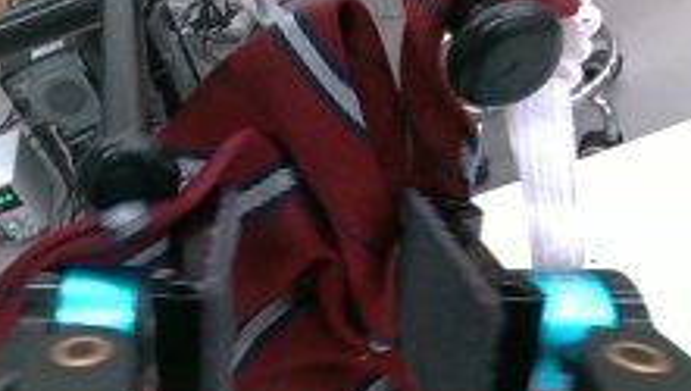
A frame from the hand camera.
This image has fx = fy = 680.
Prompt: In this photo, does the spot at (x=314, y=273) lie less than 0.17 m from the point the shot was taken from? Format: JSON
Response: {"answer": true}

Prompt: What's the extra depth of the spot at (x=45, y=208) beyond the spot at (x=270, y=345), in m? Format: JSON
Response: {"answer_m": 1.286}

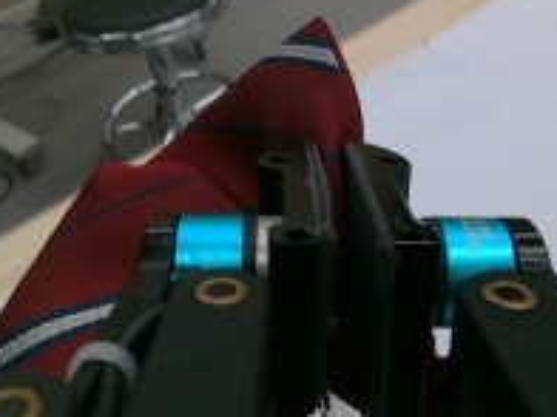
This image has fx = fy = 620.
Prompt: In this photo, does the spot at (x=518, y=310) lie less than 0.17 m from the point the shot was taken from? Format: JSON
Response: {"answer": true}

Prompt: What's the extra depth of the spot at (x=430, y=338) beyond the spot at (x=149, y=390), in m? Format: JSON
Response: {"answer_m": 0.028}

